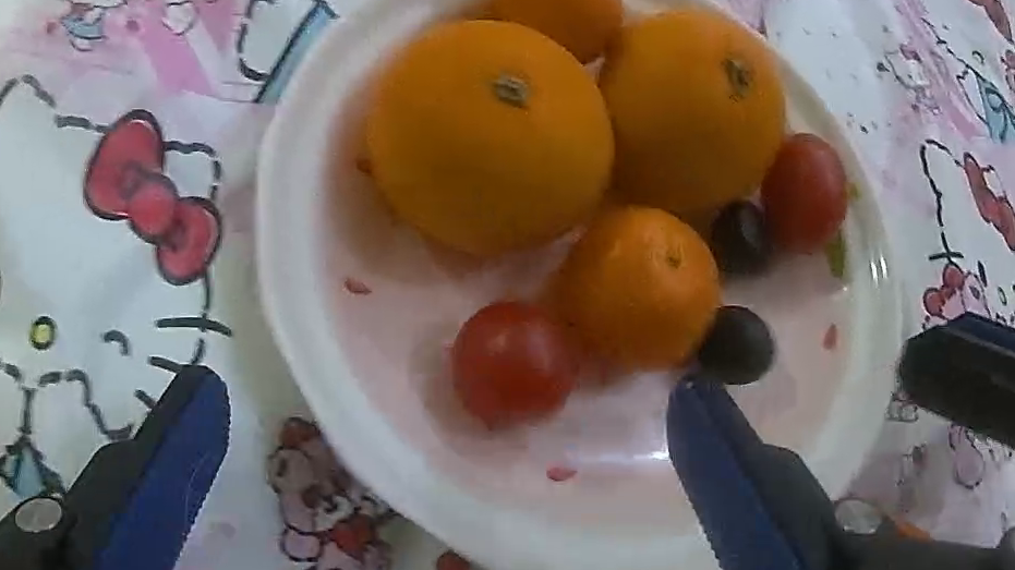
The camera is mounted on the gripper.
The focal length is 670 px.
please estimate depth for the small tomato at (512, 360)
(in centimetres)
I'd say 15.6 cm.
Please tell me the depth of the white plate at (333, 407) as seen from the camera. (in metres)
It's roughly 0.139 m from the lens.
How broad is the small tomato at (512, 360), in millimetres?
Close to 30 mm.
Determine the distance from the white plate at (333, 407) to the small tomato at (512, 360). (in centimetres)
I get 4.4 cm.
